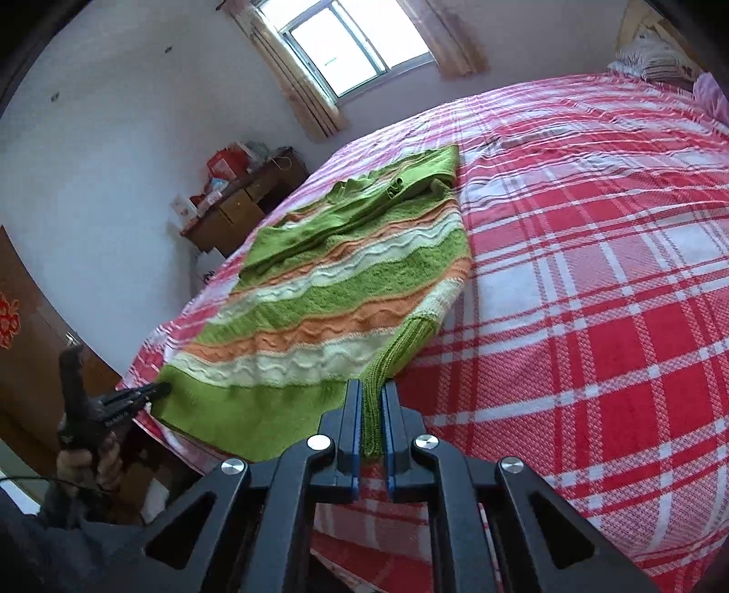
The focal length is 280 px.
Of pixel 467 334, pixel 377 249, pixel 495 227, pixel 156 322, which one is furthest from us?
pixel 156 322

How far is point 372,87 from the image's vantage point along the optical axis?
1.697 m

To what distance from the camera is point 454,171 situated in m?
0.334

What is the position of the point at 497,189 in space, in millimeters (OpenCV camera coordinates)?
(145, -137, 264)

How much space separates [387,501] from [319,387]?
103 millimetres

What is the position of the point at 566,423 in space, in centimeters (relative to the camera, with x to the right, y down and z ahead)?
(9.6, 5.2, 10.1)

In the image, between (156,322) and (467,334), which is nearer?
(467,334)

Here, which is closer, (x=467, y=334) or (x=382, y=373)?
(x=382, y=373)

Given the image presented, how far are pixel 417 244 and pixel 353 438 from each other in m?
0.201

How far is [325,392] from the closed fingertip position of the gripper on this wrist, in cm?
8.4

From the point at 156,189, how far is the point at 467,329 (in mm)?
2496

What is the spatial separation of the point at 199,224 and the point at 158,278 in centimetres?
51.8

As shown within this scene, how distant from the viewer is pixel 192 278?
6.229ft

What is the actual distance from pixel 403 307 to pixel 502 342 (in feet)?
0.271

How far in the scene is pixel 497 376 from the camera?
0.141 metres

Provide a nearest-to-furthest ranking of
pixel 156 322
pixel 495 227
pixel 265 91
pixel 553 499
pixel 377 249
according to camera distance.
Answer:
pixel 553 499 < pixel 495 227 < pixel 377 249 < pixel 156 322 < pixel 265 91

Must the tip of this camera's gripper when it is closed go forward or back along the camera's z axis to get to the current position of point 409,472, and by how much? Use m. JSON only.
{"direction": "back", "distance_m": 0.058}

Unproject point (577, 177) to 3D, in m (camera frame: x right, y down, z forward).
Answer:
(0.216, -0.139, 0.199)

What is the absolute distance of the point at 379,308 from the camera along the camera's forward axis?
222mm

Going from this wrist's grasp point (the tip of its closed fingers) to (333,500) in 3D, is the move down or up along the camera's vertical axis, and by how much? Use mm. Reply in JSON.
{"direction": "down", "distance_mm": 18}

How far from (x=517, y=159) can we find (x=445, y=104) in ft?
3.597

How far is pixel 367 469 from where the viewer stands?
0.502ft

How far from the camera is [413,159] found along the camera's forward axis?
1.525 ft

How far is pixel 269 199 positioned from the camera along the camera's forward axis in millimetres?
2217

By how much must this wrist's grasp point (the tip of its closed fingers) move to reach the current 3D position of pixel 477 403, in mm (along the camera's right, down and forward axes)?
(59, 12, 8)

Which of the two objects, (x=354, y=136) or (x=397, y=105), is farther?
(x=354, y=136)

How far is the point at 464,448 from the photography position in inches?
4.96
